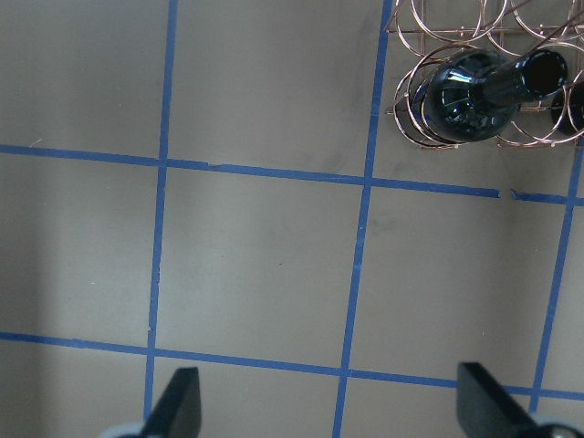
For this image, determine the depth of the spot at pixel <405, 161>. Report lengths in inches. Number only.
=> 19.5
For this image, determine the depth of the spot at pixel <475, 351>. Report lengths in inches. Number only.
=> 20.5
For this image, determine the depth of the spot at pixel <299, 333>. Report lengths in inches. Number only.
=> 20.8
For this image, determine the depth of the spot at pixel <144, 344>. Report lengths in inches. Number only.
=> 21.2
